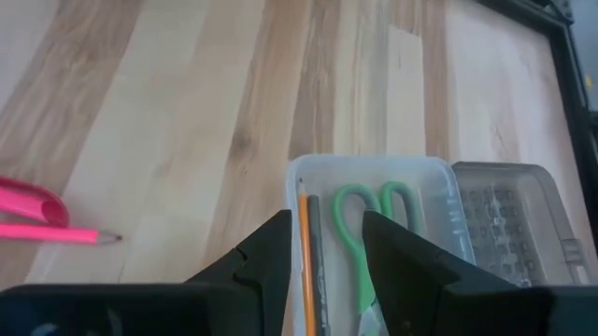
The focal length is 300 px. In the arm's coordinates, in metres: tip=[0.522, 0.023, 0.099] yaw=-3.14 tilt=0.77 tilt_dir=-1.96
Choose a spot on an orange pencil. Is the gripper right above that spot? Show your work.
Orange pencil: pixel (304, 252)
Spot straight below the gripper: (260, 249)
Error right in the picture ≈ 0.029 m
Error up in the picture ≈ -0.002 m
Picture right, in the arm's axes = (cos(yaw), sin(yaw)) = (cos(-3.14), sin(-3.14)) = (-1.000, -0.002)
Picture up, in the arm's axes = (-sin(yaw), cos(yaw)) = (0.002, -1.000)
Move = error right * picture right + error up * picture up = 0.029 * (-1.000, -0.002) + (-0.002) * (0.002, -1.000) = (-0.029, 0.002) m
Target = tip + move = (0.522, 0.023) + (-0.029, 0.002) = (0.493, 0.025) m
Length of the move = sqrt((-0.029)^2 + 0.002^2) = 0.029 m
Lined up (within 0.02 m)? 0.029 >= 0.02, so no
